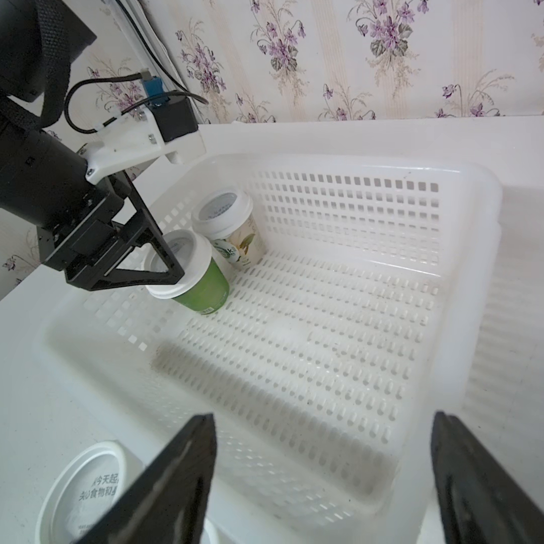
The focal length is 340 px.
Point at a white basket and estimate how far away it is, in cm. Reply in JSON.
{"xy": [325, 364], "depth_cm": 30.9}
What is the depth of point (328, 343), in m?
0.324
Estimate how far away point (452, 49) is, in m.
0.493
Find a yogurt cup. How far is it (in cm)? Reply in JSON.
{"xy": [224, 221], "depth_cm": 37.5}
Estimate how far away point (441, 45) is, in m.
0.497
